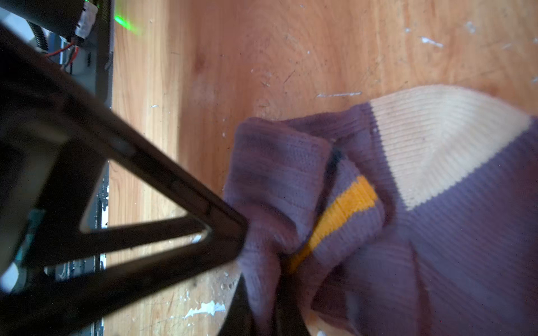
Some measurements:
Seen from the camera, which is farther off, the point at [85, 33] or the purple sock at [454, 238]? The point at [85, 33]
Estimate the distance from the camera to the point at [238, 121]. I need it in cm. 12.7 cm
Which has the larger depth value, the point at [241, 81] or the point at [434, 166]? The point at [241, 81]
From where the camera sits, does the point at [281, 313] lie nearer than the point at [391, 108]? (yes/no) Yes
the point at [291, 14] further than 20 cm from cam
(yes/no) No
